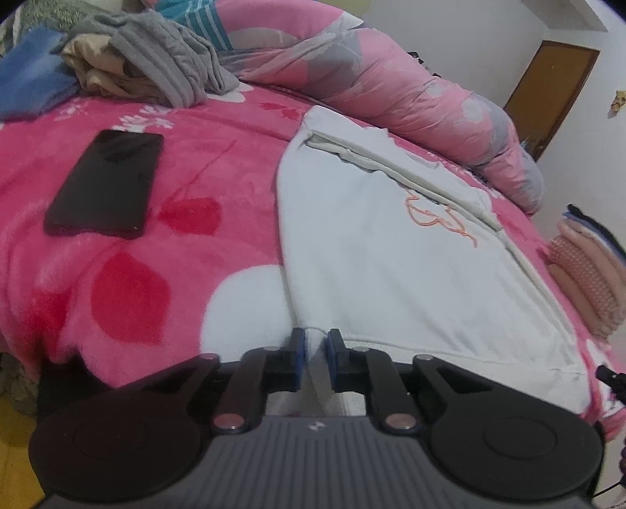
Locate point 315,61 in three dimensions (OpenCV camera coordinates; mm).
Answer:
(2, -467, 543)

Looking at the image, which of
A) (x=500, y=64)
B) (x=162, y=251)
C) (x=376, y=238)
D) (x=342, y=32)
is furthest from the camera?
(x=500, y=64)

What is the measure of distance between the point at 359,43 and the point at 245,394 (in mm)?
752

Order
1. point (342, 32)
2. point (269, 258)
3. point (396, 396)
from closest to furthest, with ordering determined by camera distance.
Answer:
1. point (396, 396)
2. point (269, 258)
3. point (342, 32)

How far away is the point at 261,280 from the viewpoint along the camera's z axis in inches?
7.27

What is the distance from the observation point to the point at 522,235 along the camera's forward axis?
0.67 meters

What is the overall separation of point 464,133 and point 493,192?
0.28 meters

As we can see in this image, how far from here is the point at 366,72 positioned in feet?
1.90

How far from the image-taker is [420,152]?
0.70m

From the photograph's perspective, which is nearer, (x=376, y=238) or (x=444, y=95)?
(x=376, y=238)

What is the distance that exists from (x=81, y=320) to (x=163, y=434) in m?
0.10

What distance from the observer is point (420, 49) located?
1.93 meters

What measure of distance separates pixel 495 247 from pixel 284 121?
42.0 centimetres

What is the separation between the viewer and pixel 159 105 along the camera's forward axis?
0.33 m

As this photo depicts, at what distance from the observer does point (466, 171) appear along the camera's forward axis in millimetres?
854

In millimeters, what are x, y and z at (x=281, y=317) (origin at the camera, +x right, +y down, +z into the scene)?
(-20, 30, 171)

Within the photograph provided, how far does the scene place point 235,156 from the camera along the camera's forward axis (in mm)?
289

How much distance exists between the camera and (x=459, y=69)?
2.01 meters

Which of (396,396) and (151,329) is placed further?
(151,329)

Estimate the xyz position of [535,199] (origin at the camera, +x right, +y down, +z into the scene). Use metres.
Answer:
(0.928, -0.285, 0.948)

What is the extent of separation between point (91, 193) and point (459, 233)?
0.44m

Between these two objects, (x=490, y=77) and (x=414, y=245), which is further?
(x=490, y=77)

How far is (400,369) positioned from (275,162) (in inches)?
11.11
